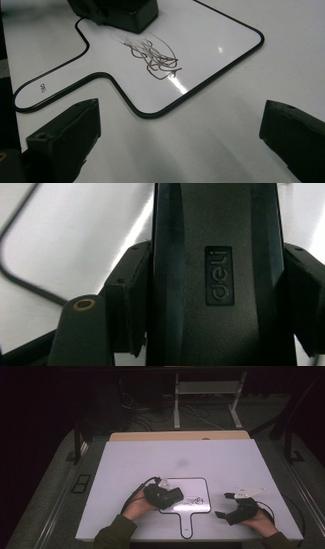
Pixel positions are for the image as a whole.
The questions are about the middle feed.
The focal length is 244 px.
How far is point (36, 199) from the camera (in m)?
0.131
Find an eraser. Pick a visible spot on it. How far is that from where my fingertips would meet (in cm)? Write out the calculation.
Where the fingertips would meet: at (213, 261), depth: about 11.4 cm
Eraser: at (215, 249), depth: about 8.0 cm
Forward = object depth - fingertip depth = 8.0 - 11.4 = -3.4 cm
Right of the fingertips: about -0.2 cm
Down from the fingertips: about -0.6 cm
Straight-line distance = sqrt(forward^2 + right^2 + down^2) = sqrt((-3.4)^2 + (-0.2)^2 + (-0.6)^2) = 3.5 cm
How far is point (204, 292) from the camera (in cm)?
7.6
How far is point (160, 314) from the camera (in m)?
0.074
